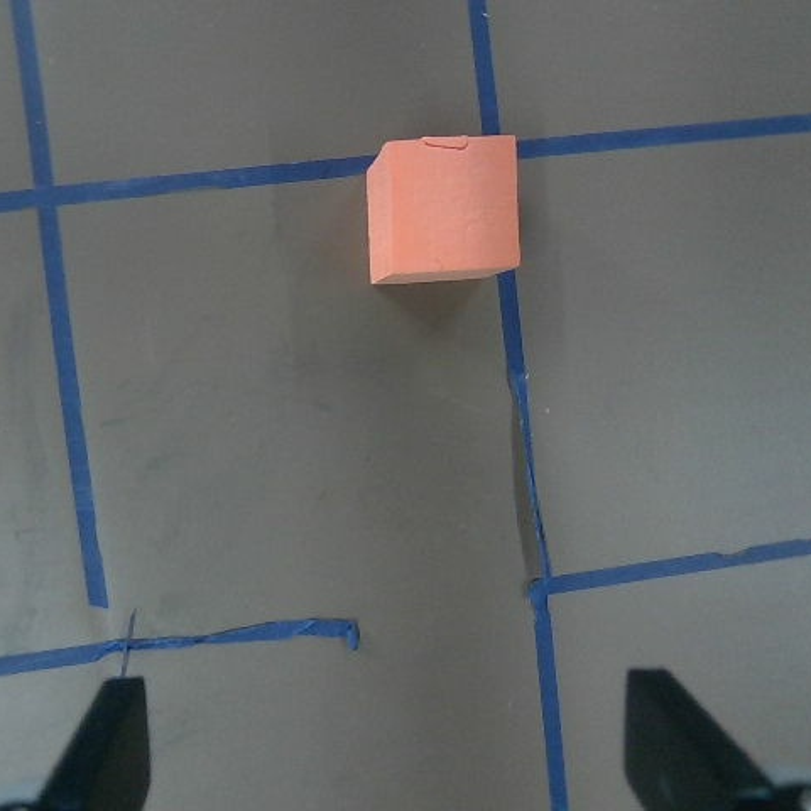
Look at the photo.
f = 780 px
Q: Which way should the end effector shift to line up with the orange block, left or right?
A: Right
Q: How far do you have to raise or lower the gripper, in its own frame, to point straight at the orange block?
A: 13.5 cm up
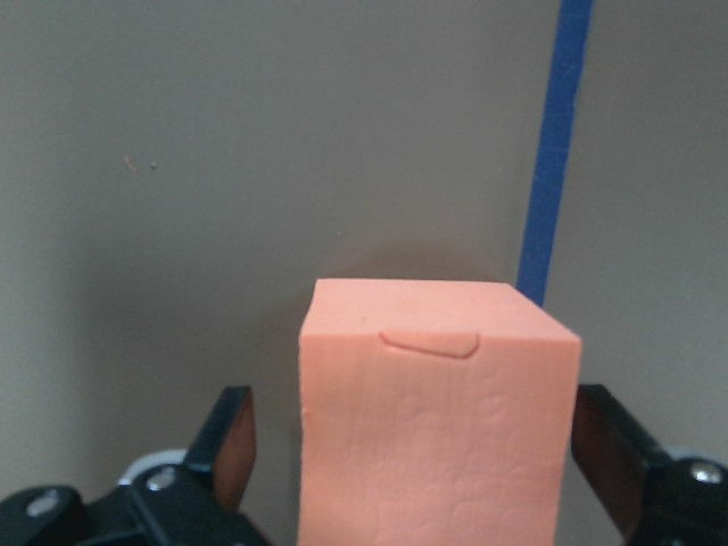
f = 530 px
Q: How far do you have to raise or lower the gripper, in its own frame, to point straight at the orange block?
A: 2.3 cm up
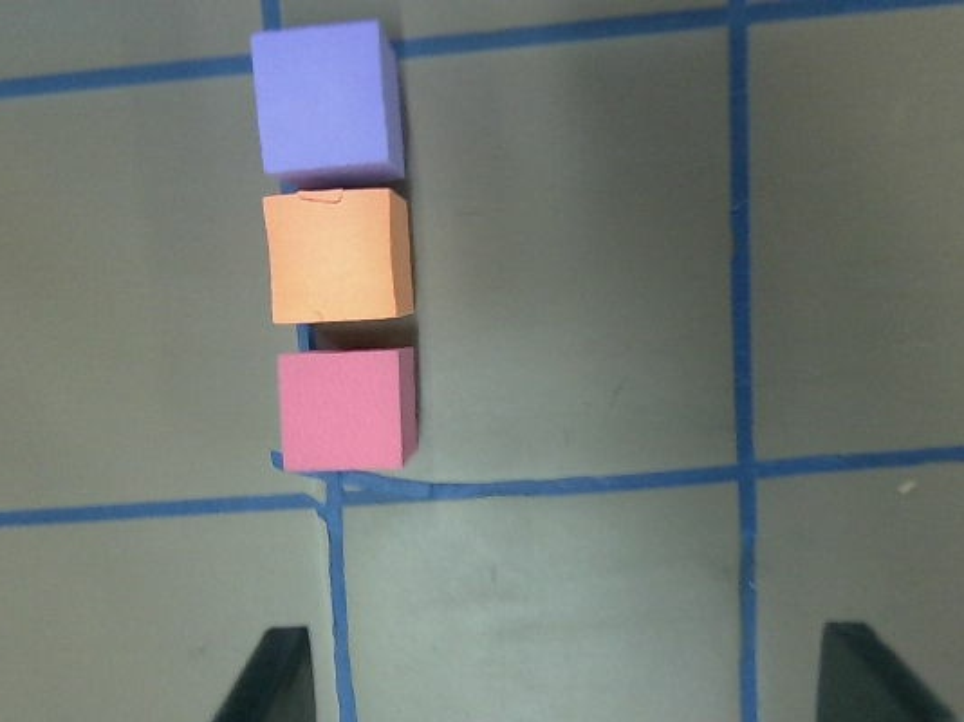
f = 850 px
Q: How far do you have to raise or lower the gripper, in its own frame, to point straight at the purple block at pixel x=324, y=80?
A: 14.5 cm up
